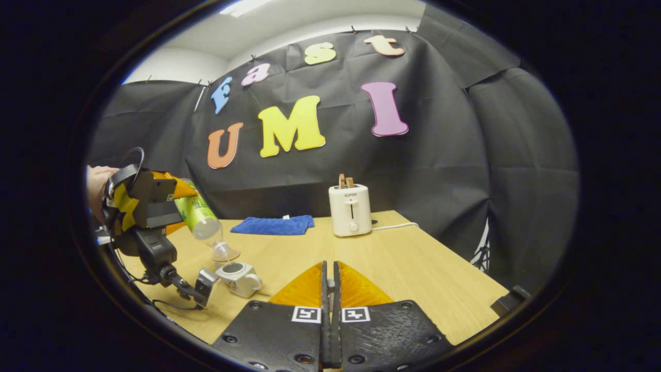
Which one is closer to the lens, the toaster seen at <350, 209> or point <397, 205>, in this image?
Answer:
The toaster seen at <350, 209>.
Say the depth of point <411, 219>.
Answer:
Approx. 66.0 cm.
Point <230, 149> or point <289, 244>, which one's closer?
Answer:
Point <289, 244>.
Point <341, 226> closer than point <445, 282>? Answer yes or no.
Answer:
No.
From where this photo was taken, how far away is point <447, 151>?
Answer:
Approx. 53.9 cm.
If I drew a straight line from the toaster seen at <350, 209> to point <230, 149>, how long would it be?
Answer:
Approx. 84.0 cm.
